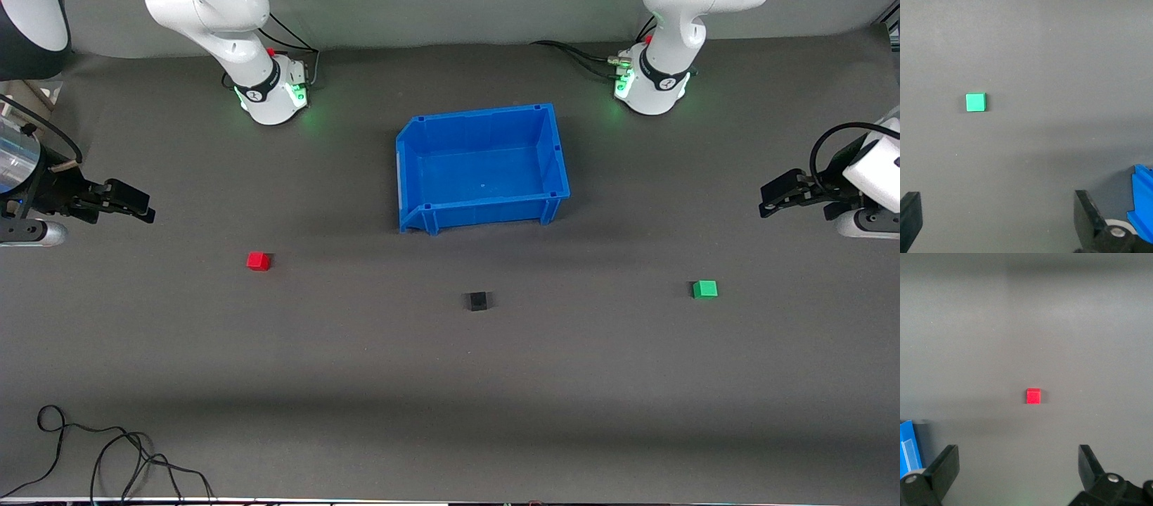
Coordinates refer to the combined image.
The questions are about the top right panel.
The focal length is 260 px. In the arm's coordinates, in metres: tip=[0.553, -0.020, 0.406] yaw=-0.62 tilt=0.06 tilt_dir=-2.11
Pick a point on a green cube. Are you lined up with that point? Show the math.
Green cube: at (974, 102)
Spot straight below the gripper: (1009, 111)
Offset right in the picture ≈ -0.074 m
Offset up in the picture ≈ 0.021 m
Picture right, in the arm's axes = (cos(yaw), sin(yaw)) = (cos(-0.62), sin(-0.62)) = (0.814, -0.581)
Picture up, in the arm's axes = (-sin(yaw), cos(yaw)) = (0.581, 0.814)
Move = offset right * picture right + offset up * picture up = -0.074 * (0.814, -0.581) + 0.021 * (0.581, 0.814) = (-0.048, 0.060) m
Target = tip + move = (0.553, -0.020) + (-0.048, 0.060) = (0.505, 0.040) m
Length of the move = sqrt((-0.048)^2 + 0.060^2) = 0.077 m
Lined up (within 0.02 m)? 0.077 >= 0.02, so no
